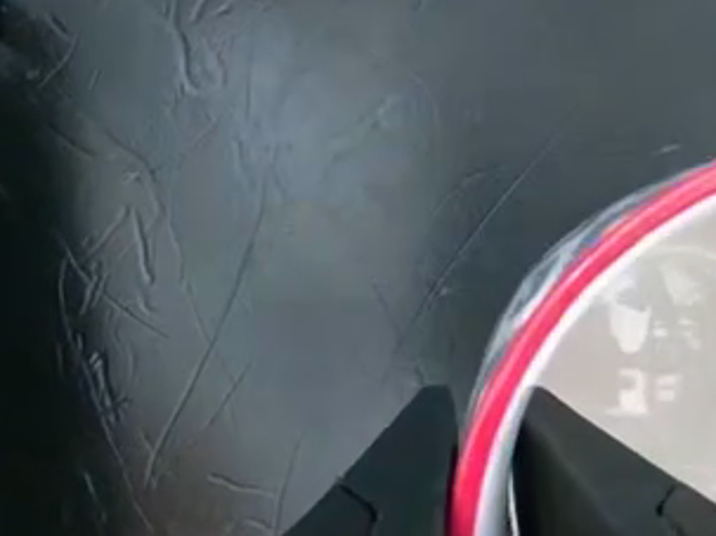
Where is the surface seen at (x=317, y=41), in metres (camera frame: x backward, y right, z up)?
(-0.175, -0.009, 0.051)

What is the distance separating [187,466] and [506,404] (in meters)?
0.124

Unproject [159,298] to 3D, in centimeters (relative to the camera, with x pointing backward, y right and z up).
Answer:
(-18.6, -4.7, -0.7)

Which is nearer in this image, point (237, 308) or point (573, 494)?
point (573, 494)

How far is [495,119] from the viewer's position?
169mm

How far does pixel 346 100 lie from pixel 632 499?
0.410ft

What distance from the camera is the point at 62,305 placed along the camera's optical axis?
7.48 inches

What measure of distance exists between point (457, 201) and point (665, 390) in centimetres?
6.1

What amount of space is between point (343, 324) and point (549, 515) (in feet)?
0.333

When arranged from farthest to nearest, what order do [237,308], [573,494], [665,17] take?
[237,308] → [665,17] → [573,494]

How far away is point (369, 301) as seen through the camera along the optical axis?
6.96 inches

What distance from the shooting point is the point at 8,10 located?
0.615 feet

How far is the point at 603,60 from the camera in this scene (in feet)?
0.540

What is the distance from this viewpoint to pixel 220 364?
184 mm

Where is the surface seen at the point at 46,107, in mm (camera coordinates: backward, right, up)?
(-187, -73, 38)

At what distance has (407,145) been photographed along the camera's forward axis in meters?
0.173

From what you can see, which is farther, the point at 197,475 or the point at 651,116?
the point at 197,475

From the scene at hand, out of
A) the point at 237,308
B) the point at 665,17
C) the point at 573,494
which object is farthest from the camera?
the point at 237,308

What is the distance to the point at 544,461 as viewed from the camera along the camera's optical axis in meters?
0.082

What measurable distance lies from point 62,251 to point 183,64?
0.175ft

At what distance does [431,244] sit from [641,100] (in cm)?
5.6

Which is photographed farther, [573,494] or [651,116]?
[651,116]

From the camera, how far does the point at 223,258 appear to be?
0.182m
